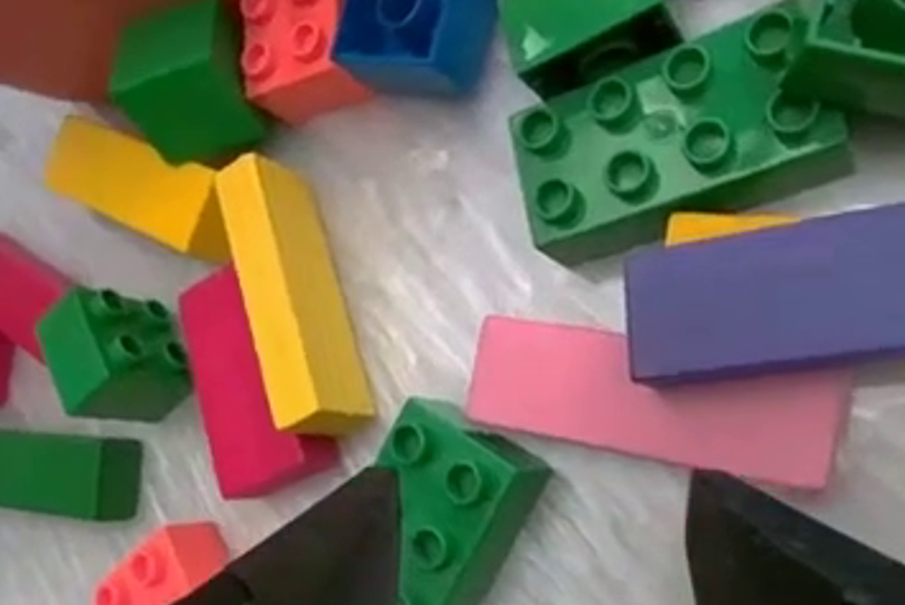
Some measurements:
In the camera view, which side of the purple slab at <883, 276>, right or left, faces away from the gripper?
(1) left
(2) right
2
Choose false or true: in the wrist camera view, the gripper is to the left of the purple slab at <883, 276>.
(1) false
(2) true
2
